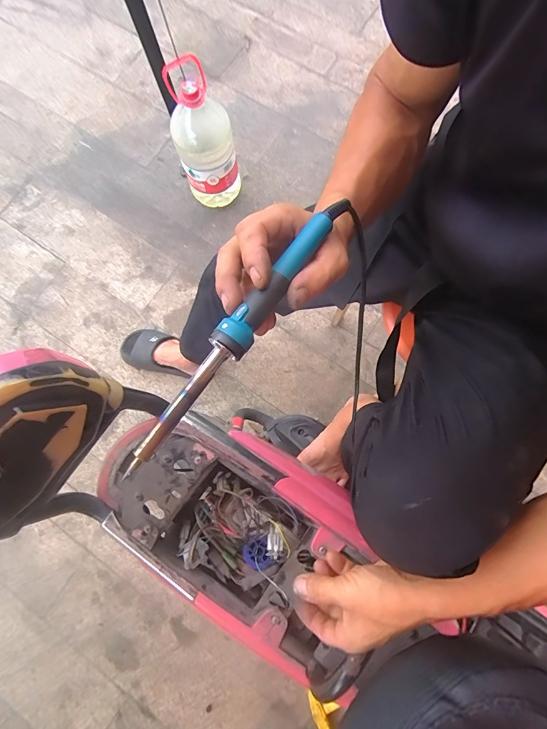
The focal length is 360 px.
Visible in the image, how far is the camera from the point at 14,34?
1.065 meters

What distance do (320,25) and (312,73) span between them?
0.180m

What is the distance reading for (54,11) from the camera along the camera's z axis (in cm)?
113.8

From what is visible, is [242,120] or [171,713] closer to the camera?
[171,713]

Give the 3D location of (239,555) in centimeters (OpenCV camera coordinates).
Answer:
(-4.2, 23.6, 44.2)

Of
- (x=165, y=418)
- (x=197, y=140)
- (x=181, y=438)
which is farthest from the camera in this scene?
(x=197, y=140)

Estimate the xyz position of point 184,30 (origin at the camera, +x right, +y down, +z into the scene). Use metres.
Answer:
(-0.290, -1.089, 1.168)

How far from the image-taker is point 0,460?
0.248 m

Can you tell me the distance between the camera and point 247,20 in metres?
1.195

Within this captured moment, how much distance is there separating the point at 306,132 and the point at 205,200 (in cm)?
39.0

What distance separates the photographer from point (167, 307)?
102.9 centimetres

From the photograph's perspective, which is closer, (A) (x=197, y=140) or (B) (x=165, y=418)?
(B) (x=165, y=418)

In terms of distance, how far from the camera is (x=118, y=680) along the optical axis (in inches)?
34.93

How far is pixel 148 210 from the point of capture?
1.082m

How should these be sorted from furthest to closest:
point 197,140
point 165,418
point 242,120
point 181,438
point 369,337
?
point 242,120 → point 369,337 → point 197,140 → point 181,438 → point 165,418

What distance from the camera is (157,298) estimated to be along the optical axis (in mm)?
1032

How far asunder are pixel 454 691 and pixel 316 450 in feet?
1.249

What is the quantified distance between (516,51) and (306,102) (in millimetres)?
1136

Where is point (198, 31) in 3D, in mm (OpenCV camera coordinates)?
(-246, -1091, 1173)

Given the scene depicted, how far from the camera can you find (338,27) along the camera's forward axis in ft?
3.801

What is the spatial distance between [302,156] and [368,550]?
1091 millimetres

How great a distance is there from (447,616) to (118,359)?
950mm

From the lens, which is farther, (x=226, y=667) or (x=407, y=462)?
(x=226, y=667)
